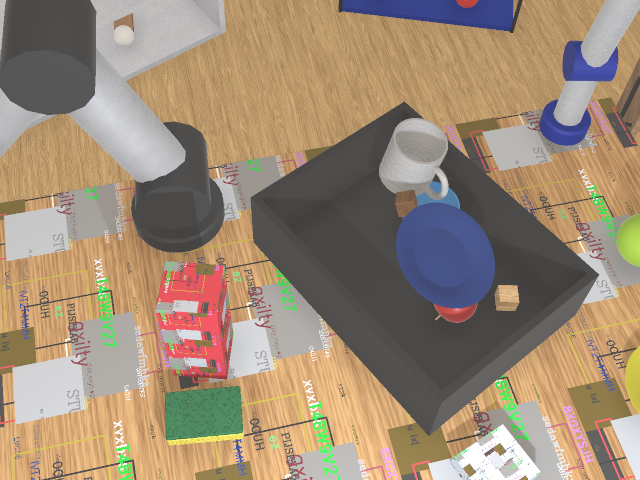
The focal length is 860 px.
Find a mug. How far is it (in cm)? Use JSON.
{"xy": [420, 148], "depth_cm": 130.1}
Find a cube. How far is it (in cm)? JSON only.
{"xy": [506, 298], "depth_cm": 125.7}
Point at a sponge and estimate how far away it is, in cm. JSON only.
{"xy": [203, 415], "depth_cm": 115.1}
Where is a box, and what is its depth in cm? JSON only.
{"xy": [195, 319], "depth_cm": 105.9}
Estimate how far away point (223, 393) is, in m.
1.169
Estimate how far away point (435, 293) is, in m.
1.170
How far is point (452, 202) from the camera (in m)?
1.302
